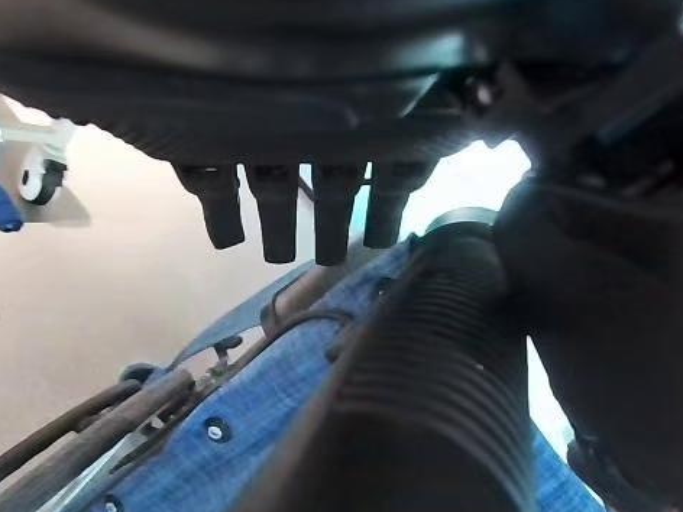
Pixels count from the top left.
Say how far the spot at pixel [442, 132] is from the spot at pixel [594, 431]. Use millimeters. Answer: 59
What's the z-distance of the spot at pixel [355, 122] from the camera (millimeters)? Answer: 70
Give the depth of the spot at pixel [317, 120] relative to the camera. Use millimeters. Answer: 68
Give me the range from the camera to the spot at pixel [442, 132]. Use millimeters. Answer: 74
Depth of the spot at pixel [594, 431] from the viewer (millimeters)? Answer: 78
What's the depth to the spot at pixel [601, 318] (millimeters)? Answer: 67
How much distance separates the camera from the spot at pixel [183, 113] (millimeters)? Answer: 64
Need depth of the spot at pixel [334, 145] from the camera. Use millimeters. Answer: 78
